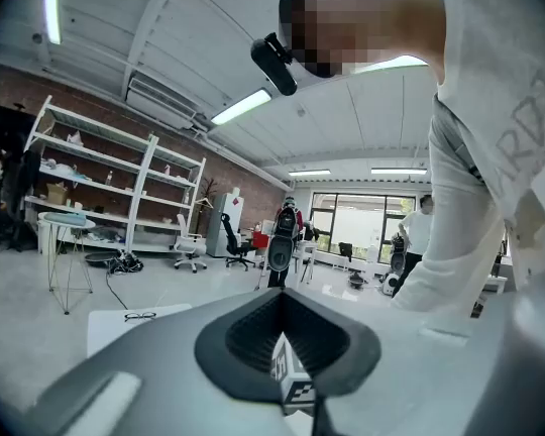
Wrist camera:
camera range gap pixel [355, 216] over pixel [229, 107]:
2.6 m
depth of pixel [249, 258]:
3.9 m
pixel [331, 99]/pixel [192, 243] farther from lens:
Pixel [192, 243]
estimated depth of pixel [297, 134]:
2.9 m
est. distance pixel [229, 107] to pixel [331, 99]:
1.5 m
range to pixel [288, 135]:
3.0 m
